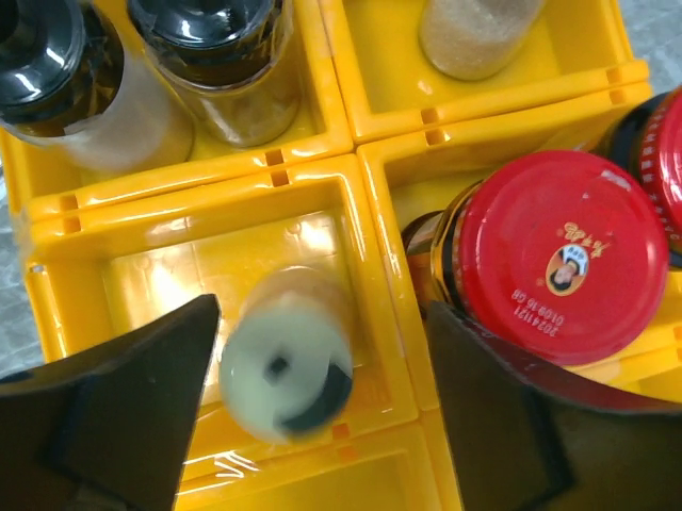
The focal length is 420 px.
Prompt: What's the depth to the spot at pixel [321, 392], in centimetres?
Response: Maybe 13.7 centimetres.

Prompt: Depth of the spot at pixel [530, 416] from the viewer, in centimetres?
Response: I'd estimate 6.9 centimetres.

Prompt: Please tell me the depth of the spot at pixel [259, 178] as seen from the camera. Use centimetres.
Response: 17.7 centimetres or so.

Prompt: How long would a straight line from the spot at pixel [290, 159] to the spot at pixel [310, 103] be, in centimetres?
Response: Close to 5.9 centimetres.

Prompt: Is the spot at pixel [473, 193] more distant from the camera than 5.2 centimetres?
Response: Yes.

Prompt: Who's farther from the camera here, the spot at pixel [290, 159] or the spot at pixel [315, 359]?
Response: It would be the spot at pixel [290, 159].

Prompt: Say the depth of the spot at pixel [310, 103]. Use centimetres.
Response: That's 22.1 centimetres.

